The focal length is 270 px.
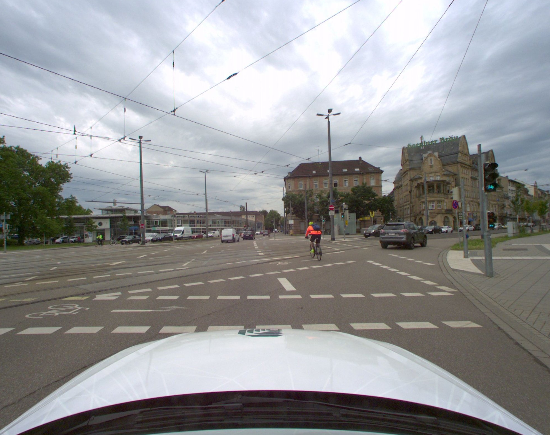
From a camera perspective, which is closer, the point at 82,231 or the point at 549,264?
the point at 549,264

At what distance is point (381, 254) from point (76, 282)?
13.1 metres

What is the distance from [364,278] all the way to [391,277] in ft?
2.78

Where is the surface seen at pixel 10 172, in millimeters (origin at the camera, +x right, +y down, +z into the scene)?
(-42465, -7139, 40601)

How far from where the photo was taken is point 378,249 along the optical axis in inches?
684

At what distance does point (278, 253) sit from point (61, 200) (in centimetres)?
5738

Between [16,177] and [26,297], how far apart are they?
171 feet

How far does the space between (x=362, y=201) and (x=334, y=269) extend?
5489 cm

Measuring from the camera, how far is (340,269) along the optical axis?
958cm

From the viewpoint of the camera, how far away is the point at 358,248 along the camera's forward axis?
17866mm

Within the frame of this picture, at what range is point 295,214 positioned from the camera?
65858mm

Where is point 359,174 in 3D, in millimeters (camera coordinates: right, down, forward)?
(21693, -10889, 72257)

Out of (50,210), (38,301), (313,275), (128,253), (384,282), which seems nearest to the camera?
(38,301)

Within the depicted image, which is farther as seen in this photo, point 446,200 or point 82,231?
point 446,200

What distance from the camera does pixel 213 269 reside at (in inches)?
377

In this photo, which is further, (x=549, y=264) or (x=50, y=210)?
(x=50, y=210)

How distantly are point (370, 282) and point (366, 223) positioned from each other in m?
67.3

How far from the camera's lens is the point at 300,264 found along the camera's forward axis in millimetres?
10492

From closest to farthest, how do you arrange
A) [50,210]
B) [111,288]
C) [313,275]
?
[111,288], [313,275], [50,210]

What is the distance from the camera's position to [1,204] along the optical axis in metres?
42.5

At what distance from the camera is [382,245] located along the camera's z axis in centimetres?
1771

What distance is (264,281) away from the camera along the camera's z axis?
24.5 feet

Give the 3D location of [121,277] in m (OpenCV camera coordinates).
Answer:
(-4.96, 1.90, 8.31)
